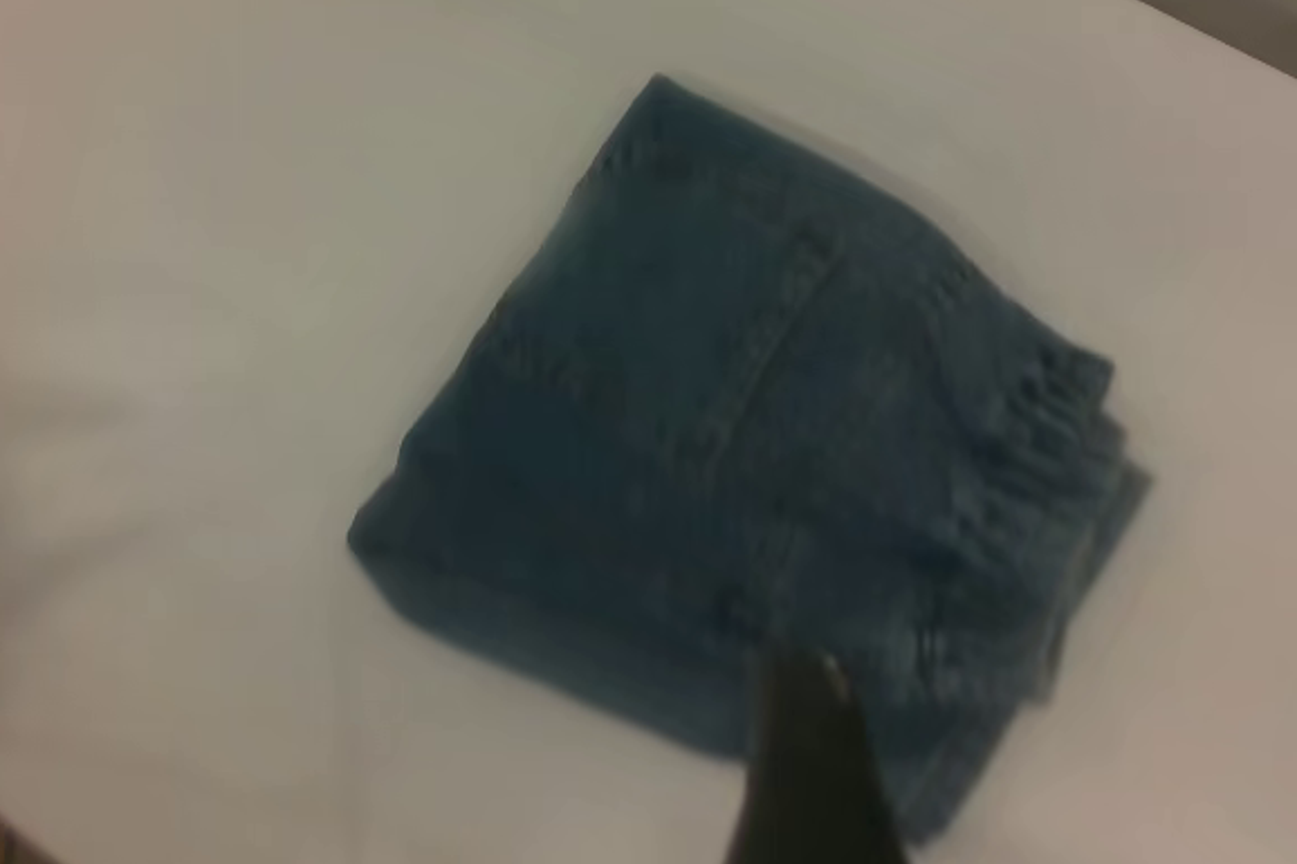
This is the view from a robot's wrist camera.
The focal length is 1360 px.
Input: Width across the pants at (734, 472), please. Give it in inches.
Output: Roughly 10.6 inches.
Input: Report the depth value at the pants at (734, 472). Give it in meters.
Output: 0.559 meters or so.
